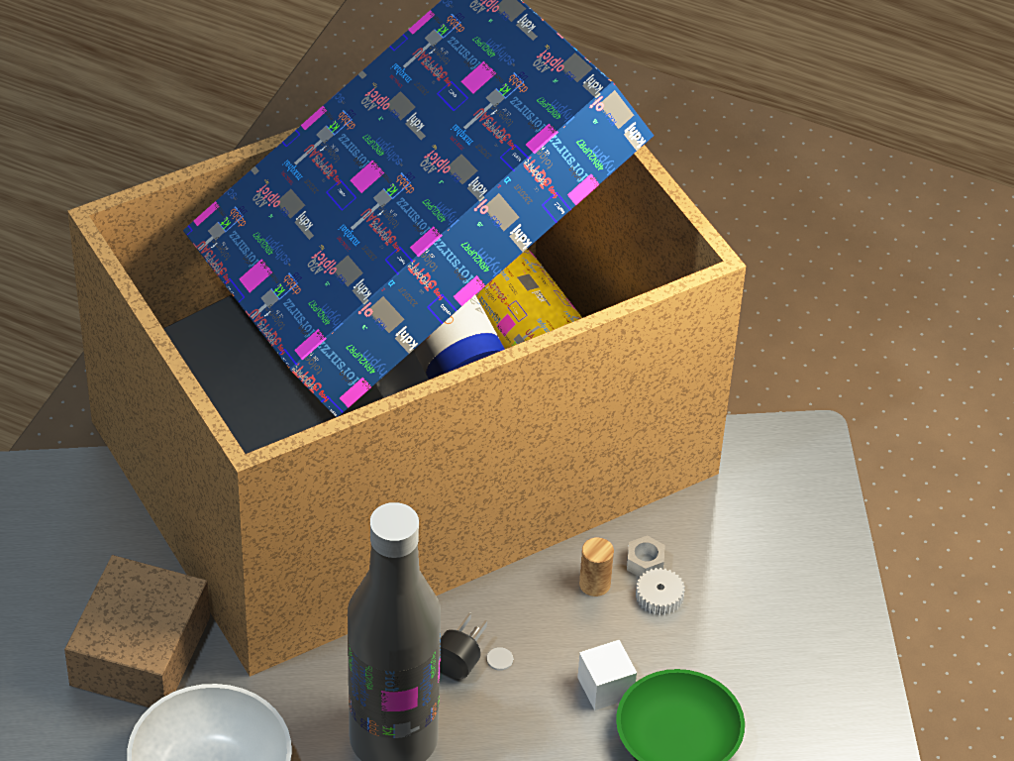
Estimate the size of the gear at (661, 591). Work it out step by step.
Real size ≈ 3.3 cm
Endpoints: (636, 591), (683, 591)
Size in the image = 683 − 636 = 47 px
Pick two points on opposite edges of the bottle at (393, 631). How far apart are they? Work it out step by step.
Real size ≈ 5.9 cm
Endpoints: (348, 631), (440, 631)
Size in the image = 440 − 348 = 92 px
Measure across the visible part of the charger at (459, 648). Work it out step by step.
Real size ≈ 4.5 cm
Endpoints: (454, 677), (467, 615)
Size in the image = √((467 − 454)² + (677 − 615)²) = 63 px
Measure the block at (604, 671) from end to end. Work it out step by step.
Real size ≈ 4.0 cm
Endpoints: (593, 648), (619, 700)
Size in the image = √((619 − 593)² + (700 − 648)²) = 58 px
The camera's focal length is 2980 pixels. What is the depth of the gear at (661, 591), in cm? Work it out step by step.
Distance = focal length × real size ÷ size in the image = 2980 × 3.3 ÷ 47 = 209.2 cm
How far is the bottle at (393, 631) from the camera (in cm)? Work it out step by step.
Distance = focal length × real size ÷ size in the image = 2980 × 5.9 ÷ 92 = 191.1 cm
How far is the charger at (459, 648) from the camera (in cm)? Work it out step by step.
Distance = focal length × real size ÷ size in the image = 2980 × 4.5 ÷ 63 = 212.9 cm
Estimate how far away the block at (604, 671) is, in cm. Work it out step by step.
Distance = focal length × real size ÷ size in the image = 2980 × 4.0 ÷ 58 = 205.5 cm
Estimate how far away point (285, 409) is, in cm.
200.0
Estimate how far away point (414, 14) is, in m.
2.492
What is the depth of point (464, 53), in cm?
199.2
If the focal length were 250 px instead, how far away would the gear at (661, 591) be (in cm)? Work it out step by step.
Distance = focal length × real size ÷ size in the image = 250 × 3.3 ÷ 47 = 17.6 cm
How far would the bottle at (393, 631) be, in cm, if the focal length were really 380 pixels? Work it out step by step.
Distance = focal length × real size ÷ size in the image = 380 × 5.9 ÷ 92 = 24.4 cm
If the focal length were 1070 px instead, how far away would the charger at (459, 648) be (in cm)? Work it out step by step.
Distance = focal length × real size ÷ size in the image = 1070 × 4.5 ÷ 63 = 76.4 cm
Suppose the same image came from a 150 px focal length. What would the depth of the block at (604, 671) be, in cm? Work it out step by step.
Distance = focal length × real size ÷ size in the image = 150 × 4.0 ÷ 58 = 10.3 cm
